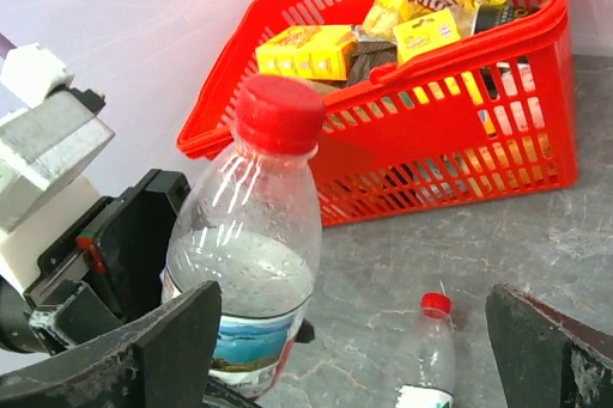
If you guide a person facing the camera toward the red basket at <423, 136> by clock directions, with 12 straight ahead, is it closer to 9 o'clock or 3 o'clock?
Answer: 9 o'clock
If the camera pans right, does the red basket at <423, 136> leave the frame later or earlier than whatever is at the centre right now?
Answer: later
